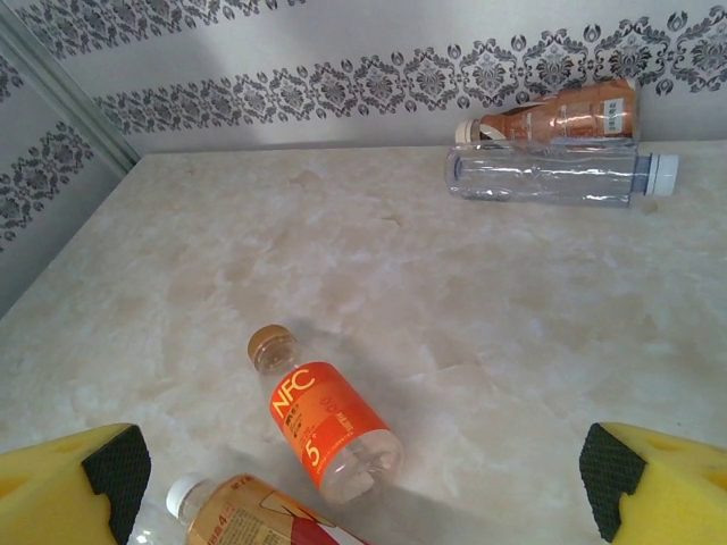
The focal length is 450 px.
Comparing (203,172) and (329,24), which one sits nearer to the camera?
(329,24)

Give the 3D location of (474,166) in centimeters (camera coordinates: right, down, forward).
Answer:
(10.4, -10.4, 41.9)

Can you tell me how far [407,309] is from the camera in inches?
15.22

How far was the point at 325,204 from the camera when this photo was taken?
510 millimetres

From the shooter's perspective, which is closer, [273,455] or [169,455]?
[273,455]

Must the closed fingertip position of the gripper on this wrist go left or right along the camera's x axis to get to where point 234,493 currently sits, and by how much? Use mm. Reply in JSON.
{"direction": "left", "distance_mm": 81}

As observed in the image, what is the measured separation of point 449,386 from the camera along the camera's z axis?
1.092 feet

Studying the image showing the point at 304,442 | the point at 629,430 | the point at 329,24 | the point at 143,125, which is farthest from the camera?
the point at 143,125

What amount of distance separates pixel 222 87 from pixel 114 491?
1.924 feet

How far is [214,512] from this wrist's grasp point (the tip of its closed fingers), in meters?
0.223

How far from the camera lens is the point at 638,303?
322mm

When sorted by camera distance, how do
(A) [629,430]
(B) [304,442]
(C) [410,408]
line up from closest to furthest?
(A) [629,430], (B) [304,442], (C) [410,408]

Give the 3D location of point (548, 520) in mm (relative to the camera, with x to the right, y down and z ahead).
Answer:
(109, 145, 263)

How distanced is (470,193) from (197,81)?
398 mm

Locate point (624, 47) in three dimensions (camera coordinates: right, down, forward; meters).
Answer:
(0.219, -0.193, 0.371)

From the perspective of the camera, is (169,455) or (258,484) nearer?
(258,484)

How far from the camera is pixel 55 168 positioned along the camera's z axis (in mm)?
693

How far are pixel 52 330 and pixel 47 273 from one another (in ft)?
0.437

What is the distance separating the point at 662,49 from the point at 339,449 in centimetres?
40.1

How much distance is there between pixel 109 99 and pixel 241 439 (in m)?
0.589

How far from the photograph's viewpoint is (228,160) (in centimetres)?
64.5

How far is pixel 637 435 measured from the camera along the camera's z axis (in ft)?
0.272

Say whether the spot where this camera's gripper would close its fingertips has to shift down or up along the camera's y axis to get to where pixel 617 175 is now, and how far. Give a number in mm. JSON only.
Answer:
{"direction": "up", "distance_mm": 117}

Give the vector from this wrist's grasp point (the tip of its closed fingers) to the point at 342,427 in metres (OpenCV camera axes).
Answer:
(-0.014, 0.057, 0.180)

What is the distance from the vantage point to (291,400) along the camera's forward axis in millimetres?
302

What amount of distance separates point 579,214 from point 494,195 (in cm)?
7.7

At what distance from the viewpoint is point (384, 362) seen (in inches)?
14.29
